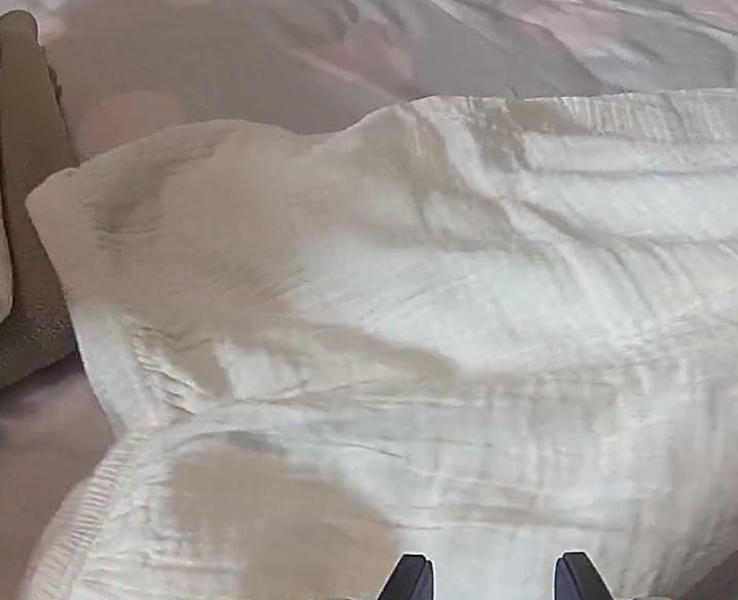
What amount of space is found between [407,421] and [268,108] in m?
0.265

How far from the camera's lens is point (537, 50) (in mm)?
474

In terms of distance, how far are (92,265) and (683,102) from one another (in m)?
0.346

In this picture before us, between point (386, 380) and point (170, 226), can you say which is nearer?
point (386, 380)

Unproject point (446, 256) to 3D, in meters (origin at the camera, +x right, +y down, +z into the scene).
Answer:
(0.032, -0.018, 0.322)

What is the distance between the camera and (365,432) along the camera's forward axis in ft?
0.804

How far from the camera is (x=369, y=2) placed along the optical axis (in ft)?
1.728

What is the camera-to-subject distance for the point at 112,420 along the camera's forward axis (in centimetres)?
30.0

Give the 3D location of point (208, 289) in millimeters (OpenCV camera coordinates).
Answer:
(-70, -5, 328)

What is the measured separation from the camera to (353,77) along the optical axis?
0.458 meters

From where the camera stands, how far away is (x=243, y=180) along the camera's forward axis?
1.157ft

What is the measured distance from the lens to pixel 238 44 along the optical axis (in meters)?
0.497

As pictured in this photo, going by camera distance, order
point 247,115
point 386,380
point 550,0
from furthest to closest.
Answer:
point 550,0, point 247,115, point 386,380

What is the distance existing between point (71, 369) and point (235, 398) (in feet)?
0.335

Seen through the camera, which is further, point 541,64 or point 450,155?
point 541,64

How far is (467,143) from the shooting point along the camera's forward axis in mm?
367

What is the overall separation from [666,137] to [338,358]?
23.4cm
